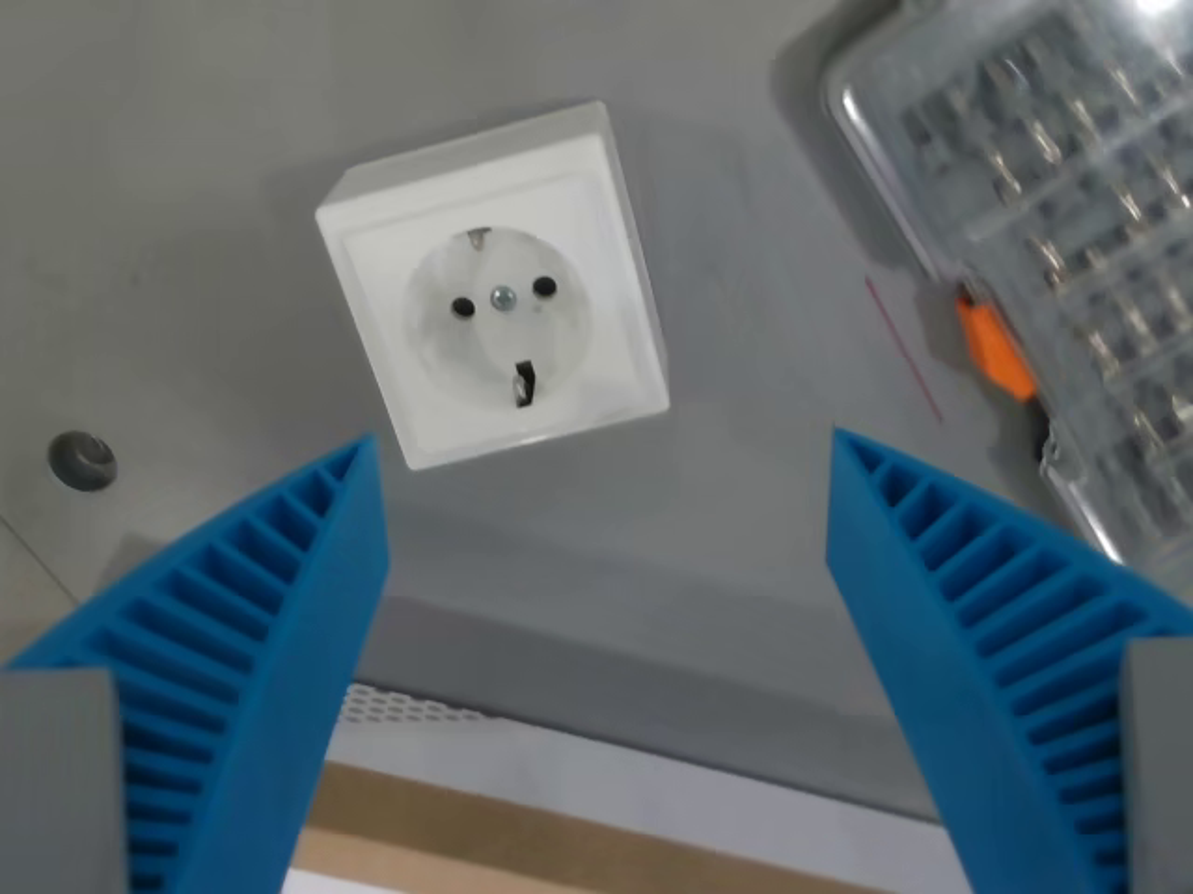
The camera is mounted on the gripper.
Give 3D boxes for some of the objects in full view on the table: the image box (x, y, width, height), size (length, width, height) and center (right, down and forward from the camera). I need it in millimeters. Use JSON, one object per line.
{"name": "white power socket", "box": [317, 102, 352, 367], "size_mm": [62, 61, 50], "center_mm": [-20, -39, 258]}

